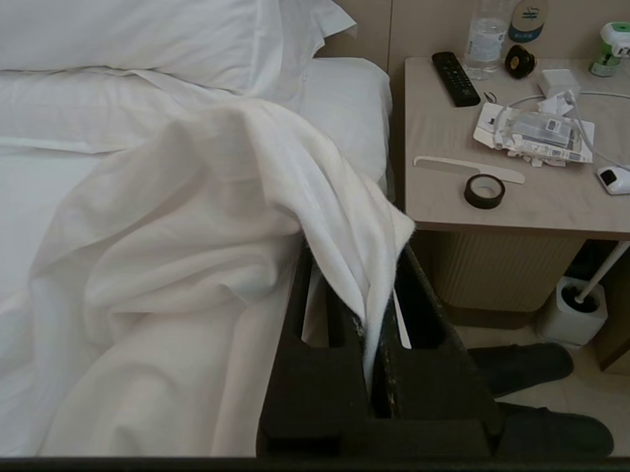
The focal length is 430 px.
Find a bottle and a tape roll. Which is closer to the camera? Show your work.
Bottle: pixel (483, 25), depth ≈ 78.1 cm
Tape roll: pixel (486, 187), depth ≈ 64.1 cm
Compare the depths: 64.1 < 78.1
Answer: tape roll
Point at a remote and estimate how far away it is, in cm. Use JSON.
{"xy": [451, 73], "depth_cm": 83.6}
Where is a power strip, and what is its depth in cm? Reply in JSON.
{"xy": [623, 182], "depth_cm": 61.7}
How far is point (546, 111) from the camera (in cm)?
73.5
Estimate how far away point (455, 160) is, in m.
0.690
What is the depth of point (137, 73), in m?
0.579
